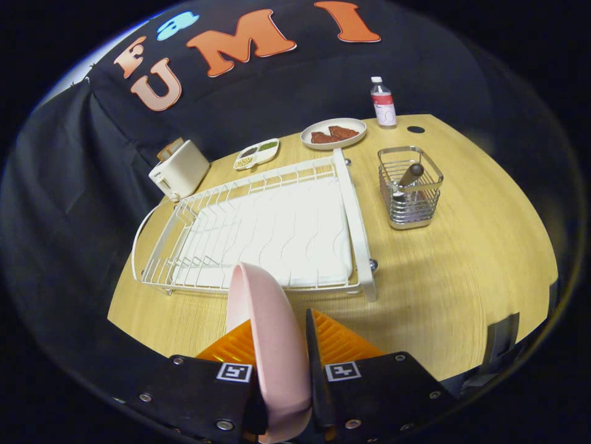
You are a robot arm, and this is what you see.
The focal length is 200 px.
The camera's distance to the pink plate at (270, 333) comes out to 8.2 cm.
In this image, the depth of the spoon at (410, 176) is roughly 17.1 cm.
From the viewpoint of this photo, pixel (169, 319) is 27.6 cm away.
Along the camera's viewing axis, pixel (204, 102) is 57.7 cm out.
